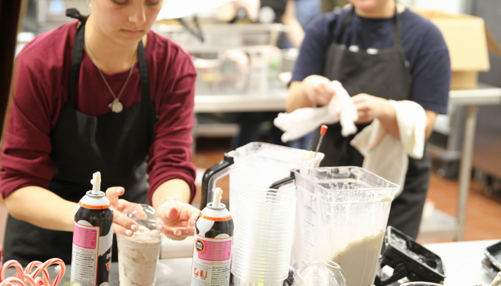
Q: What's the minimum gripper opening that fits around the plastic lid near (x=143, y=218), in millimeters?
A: Roughly 81 mm.
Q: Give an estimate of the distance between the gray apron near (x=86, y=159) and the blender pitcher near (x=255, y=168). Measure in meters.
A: The distance is about 0.447 m.
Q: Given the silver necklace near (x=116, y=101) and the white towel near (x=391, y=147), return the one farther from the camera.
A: The white towel.
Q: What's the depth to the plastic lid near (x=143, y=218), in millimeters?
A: Somewhere near 1515 mm.
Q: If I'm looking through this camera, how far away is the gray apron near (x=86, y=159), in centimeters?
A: Its depth is about 177.4 cm.
